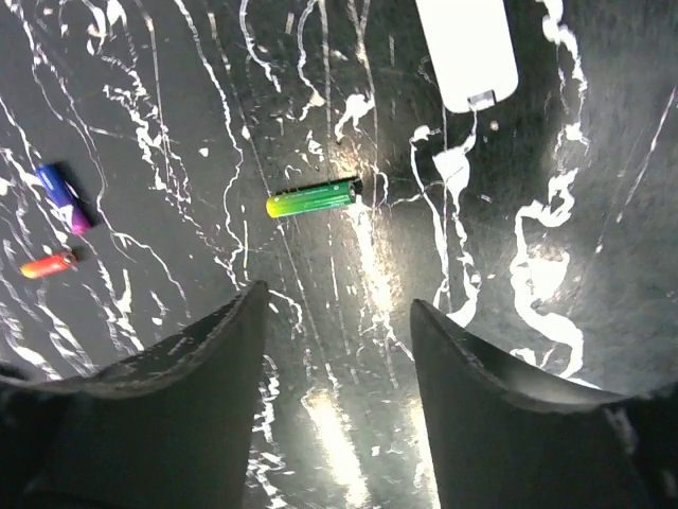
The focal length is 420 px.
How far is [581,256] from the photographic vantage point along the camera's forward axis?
17.2 centimetres

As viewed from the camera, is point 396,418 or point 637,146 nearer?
point 637,146

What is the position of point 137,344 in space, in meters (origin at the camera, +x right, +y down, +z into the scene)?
(-0.145, 0.060, 0.290)

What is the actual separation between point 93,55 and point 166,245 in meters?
0.103

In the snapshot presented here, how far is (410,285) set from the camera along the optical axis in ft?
0.665

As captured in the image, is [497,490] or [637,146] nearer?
[497,490]

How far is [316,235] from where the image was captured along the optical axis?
0.682 feet

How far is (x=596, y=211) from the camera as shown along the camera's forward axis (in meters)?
0.163

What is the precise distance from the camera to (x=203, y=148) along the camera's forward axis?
8.15 inches

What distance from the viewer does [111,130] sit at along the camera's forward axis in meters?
0.220

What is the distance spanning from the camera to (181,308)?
26.0cm

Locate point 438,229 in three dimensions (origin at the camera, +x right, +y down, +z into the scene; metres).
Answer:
(0.043, -0.013, 0.187)

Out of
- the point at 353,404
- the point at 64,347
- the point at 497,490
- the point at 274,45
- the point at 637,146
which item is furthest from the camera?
the point at 64,347

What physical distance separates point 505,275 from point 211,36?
0.169m

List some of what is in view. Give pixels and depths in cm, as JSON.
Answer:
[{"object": "small blue-purple cylinder", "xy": [64, 198], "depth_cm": 24.3}, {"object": "greenish battery", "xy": [313, 198], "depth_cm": 19.1}, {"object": "reddish battery", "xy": [47, 264], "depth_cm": 27.0}, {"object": "table", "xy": [339, 308], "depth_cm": 22.2}]

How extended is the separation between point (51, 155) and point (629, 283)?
0.308 meters

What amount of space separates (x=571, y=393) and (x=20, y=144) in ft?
1.001

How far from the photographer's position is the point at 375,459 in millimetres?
262
